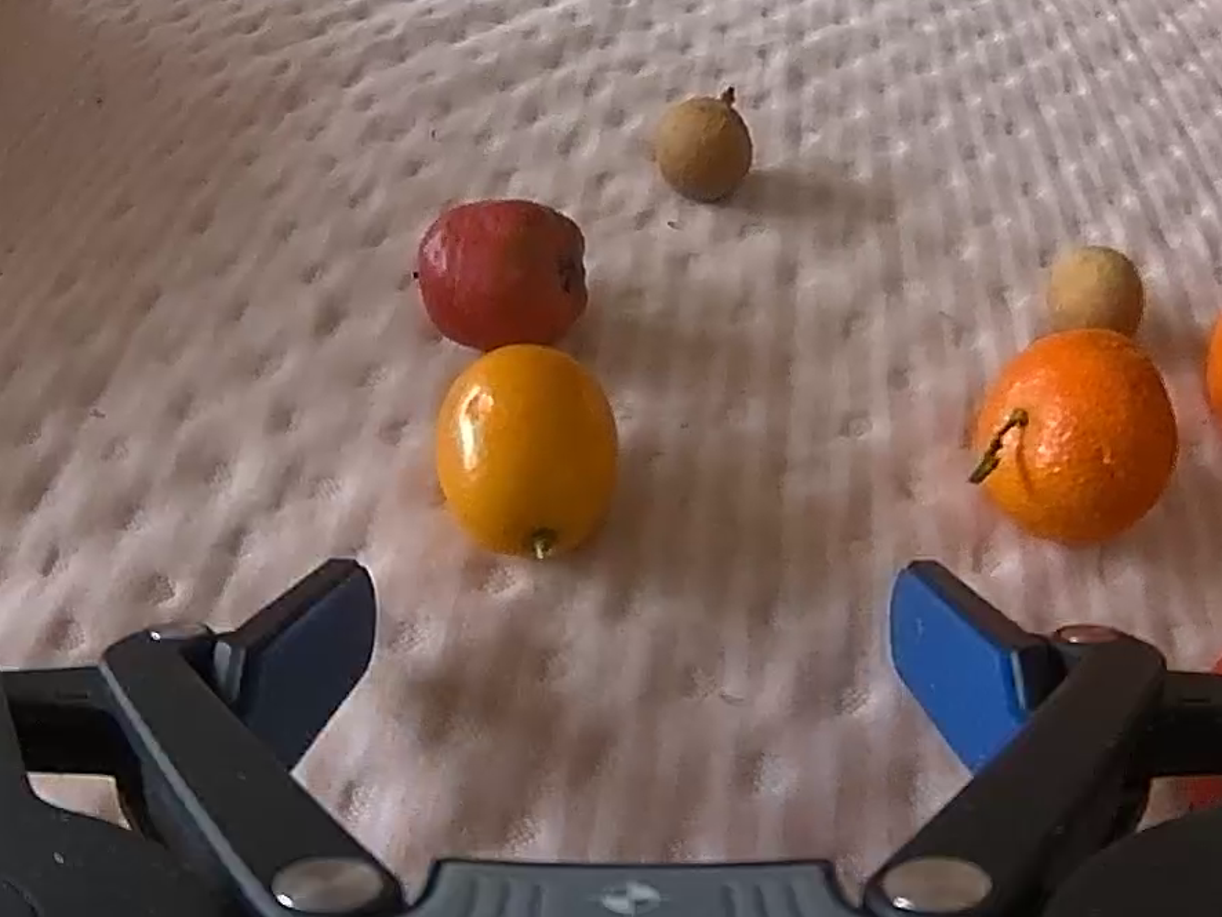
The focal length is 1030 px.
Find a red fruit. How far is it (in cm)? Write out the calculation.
Location: (502, 273)
Opposite edges: (415, 282), (585, 265)
Apparent span = sqrt((585 - 415)**2 + (282 - 265)**2) = 171 px
Real span ~ 3.5 cm
Distance from the camera = focal length * real span / apparent span = 1030 * 3.5 / 171 = 21.1 cm
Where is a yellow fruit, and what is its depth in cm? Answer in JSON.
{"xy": [524, 446], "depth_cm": 17.0}
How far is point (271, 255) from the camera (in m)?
0.24
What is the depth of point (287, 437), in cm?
20.3
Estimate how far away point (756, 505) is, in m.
0.19
